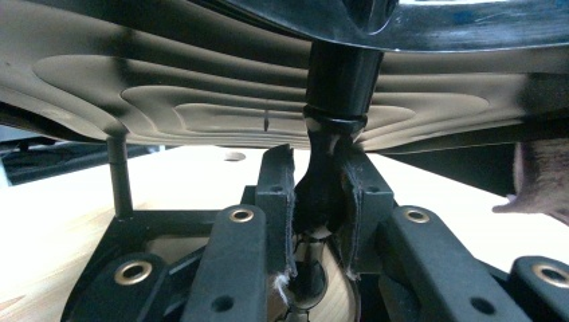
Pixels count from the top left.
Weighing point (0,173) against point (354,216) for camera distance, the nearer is point (354,216).
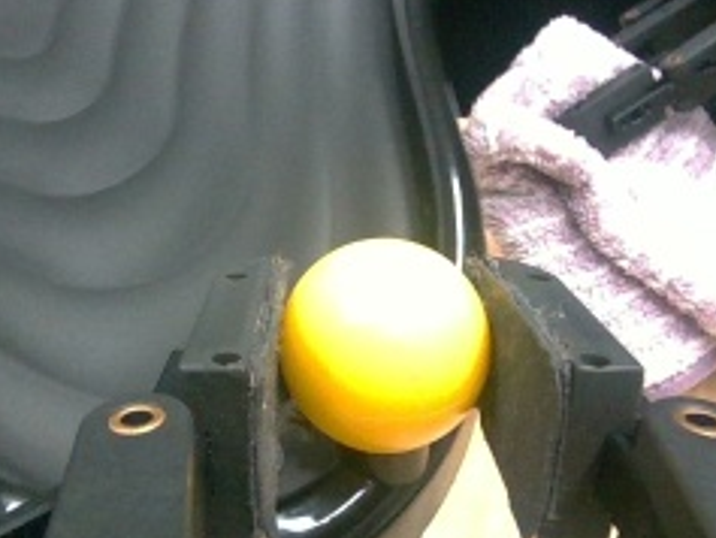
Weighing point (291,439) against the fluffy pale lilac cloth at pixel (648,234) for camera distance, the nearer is point (291,439).
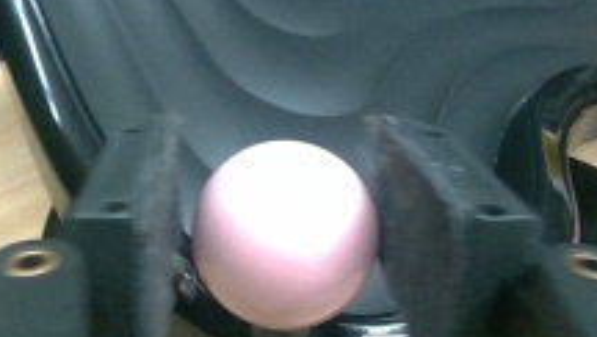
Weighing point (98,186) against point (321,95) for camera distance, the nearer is point (98,186).
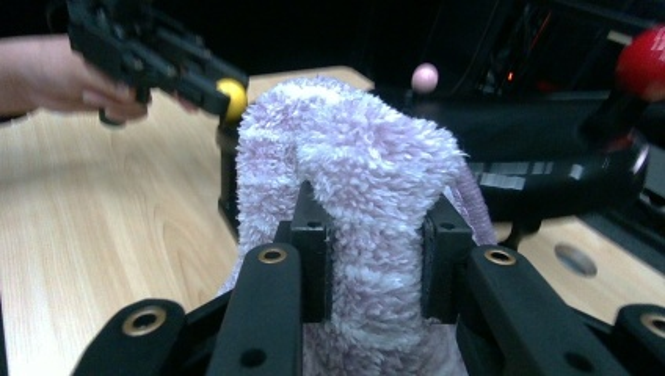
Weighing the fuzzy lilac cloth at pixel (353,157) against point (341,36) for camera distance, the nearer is the fuzzy lilac cloth at pixel (353,157).
